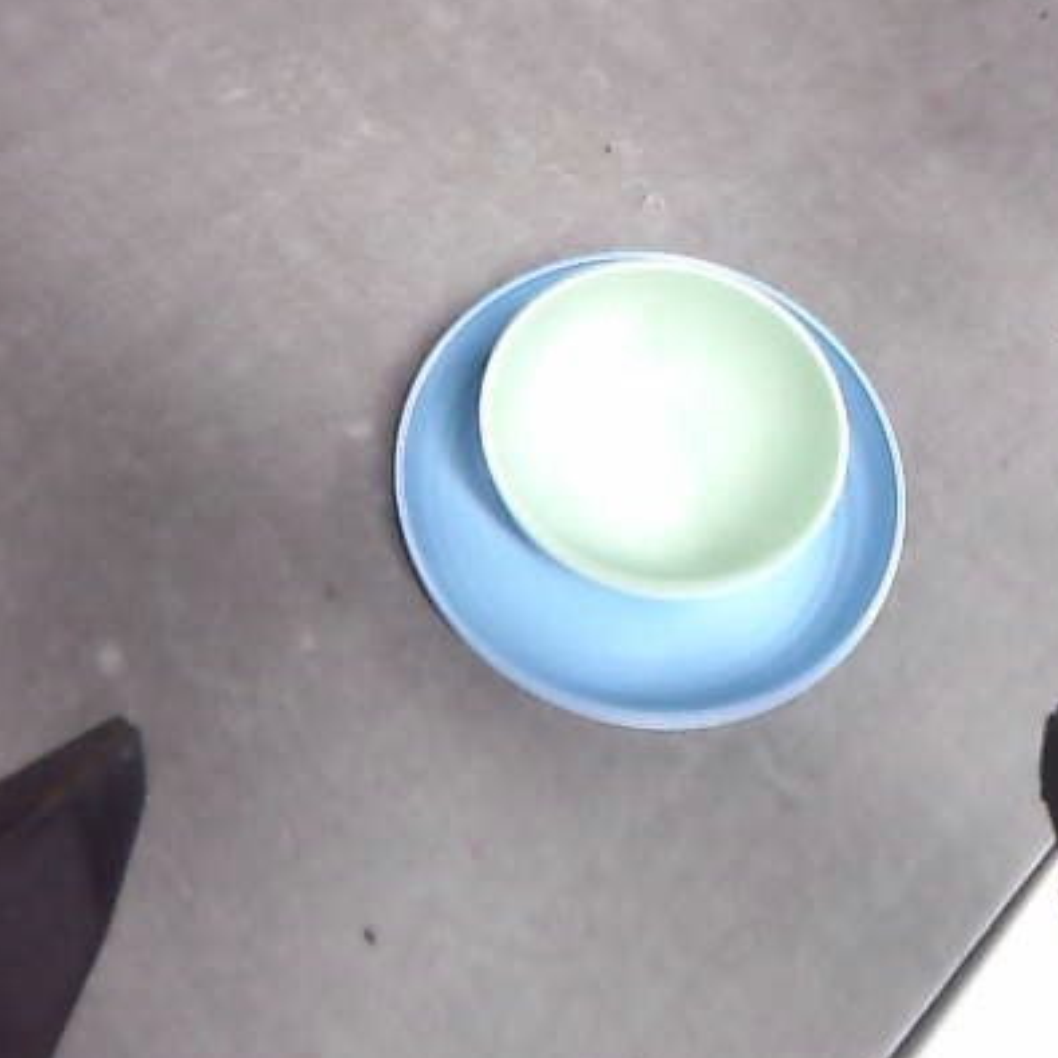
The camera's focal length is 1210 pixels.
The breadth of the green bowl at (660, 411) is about 136 millimetres.
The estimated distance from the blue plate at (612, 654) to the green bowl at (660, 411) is 104 millimetres.
